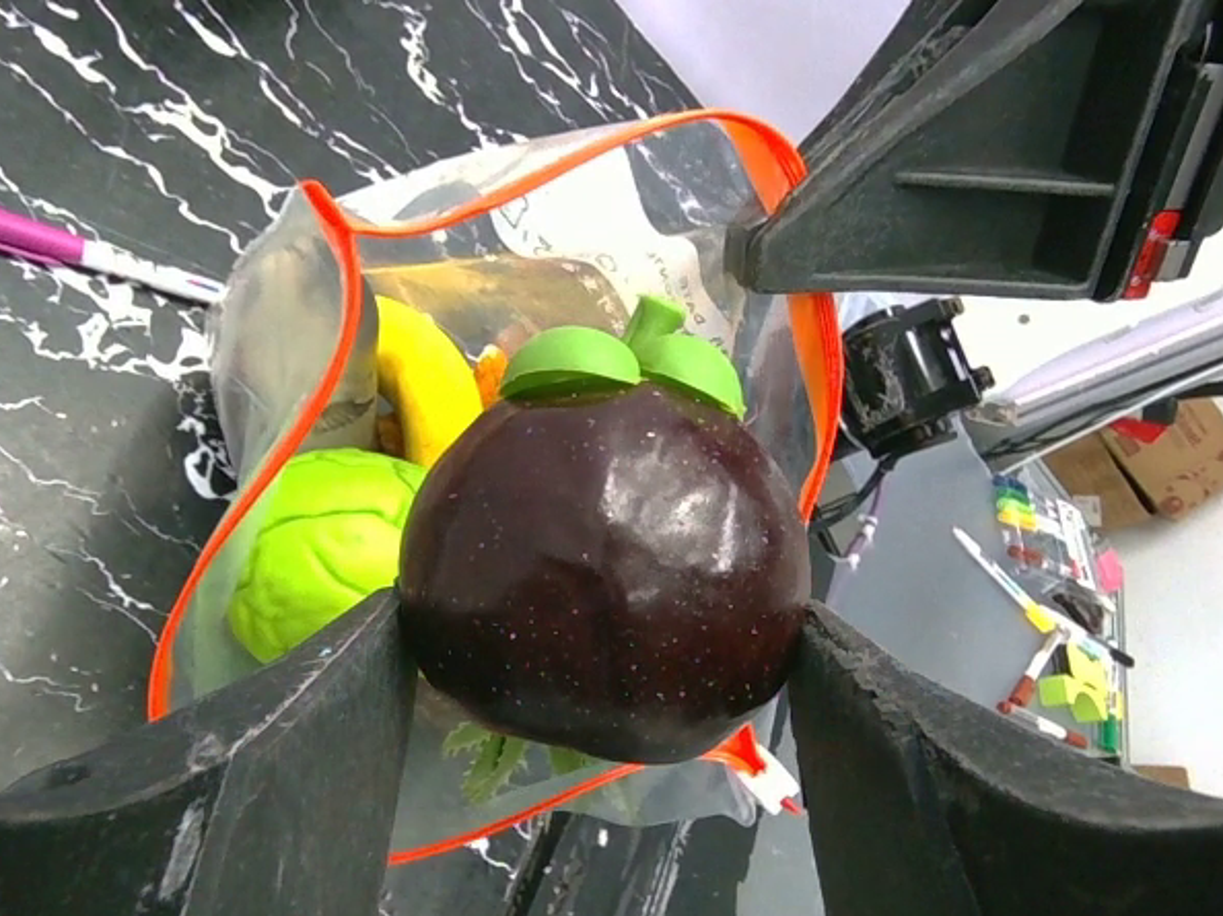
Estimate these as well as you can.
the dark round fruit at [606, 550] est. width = 5.7 centimeters
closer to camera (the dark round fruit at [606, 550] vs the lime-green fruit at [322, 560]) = the dark round fruit
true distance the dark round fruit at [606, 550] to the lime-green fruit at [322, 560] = 12.0 centimeters
